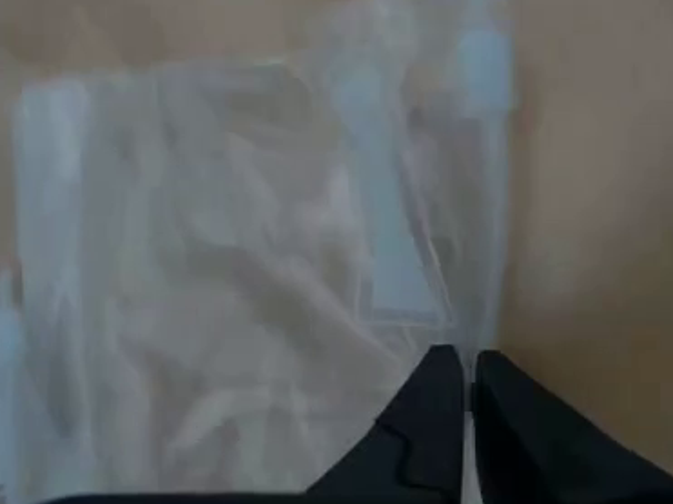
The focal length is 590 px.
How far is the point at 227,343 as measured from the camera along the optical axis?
14.6 centimetres

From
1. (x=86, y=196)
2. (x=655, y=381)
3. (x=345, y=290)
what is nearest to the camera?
(x=655, y=381)

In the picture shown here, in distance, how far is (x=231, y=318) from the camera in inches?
5.72

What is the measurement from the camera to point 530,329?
0.108 metres

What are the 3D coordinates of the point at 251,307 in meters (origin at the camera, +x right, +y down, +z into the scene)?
(-0.020, 0.013, 0.142)

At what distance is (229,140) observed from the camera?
0.146m

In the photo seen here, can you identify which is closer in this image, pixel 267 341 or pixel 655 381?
pixel 655 381

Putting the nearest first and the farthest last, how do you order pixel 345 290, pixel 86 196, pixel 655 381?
1. pixel 655 381
2. pixel 345 290
3. pixel 86 196

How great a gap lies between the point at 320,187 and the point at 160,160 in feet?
0.164

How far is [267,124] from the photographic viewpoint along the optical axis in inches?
5.51

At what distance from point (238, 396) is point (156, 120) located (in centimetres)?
7.4

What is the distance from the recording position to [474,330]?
114 millimetres

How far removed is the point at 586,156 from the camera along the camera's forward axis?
0.339 ft

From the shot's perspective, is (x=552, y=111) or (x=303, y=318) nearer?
(x=552, y=111)

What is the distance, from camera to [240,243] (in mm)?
143

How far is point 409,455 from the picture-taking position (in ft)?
0.211

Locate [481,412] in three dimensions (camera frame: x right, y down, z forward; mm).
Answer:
(22, 24, 85)

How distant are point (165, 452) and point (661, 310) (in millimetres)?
124

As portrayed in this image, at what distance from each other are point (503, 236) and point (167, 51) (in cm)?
10.1

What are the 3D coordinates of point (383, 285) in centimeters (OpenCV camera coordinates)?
(1.0, 0.7, 12.4)

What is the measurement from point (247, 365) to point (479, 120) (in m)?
0.078

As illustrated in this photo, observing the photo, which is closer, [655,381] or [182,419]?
[655,381]
